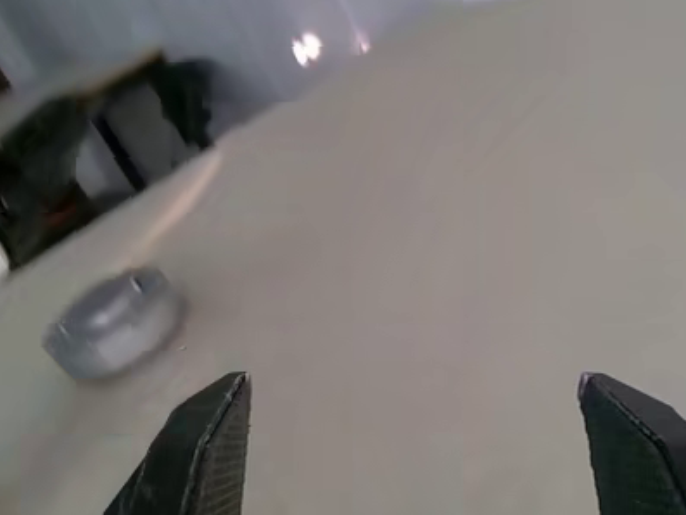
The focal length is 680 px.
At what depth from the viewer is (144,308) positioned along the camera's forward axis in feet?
1.521

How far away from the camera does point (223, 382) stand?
9.9 centimetres

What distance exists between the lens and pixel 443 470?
0.263 m

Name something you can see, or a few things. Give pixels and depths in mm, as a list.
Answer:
- motor housing [113, 325]: 454 mm

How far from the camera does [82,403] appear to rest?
0.443 meters

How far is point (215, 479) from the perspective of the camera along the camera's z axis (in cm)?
8.2

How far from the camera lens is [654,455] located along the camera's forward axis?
7.9 cm

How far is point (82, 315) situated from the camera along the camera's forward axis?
45.9 centimetres

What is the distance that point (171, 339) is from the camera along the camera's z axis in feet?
1.539
